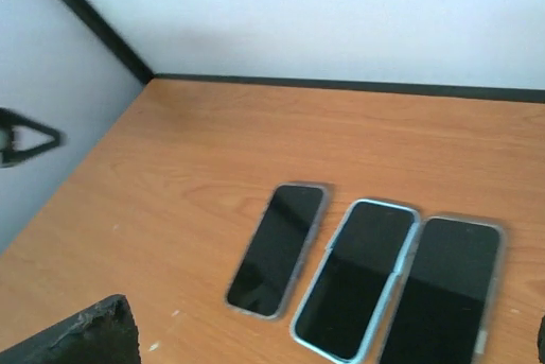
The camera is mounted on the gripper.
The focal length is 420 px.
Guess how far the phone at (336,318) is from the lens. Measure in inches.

14.2

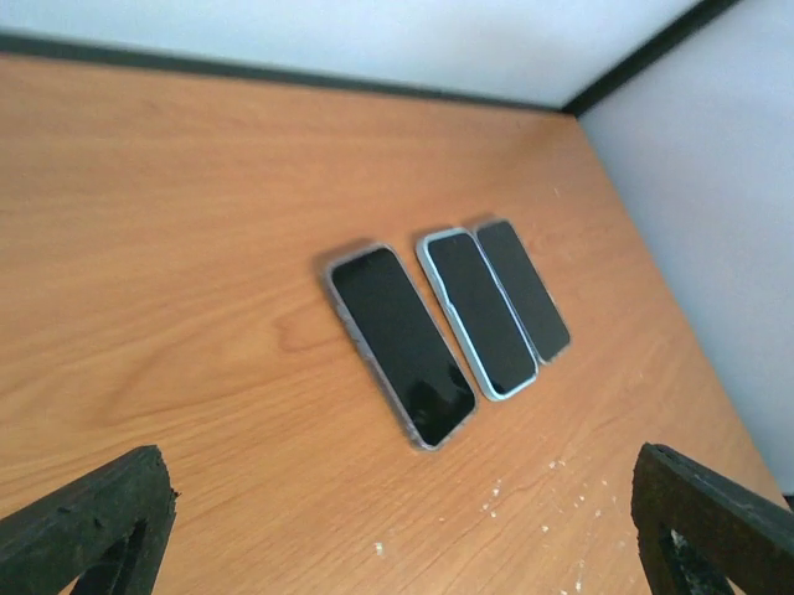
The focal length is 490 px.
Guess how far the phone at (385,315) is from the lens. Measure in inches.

13.9

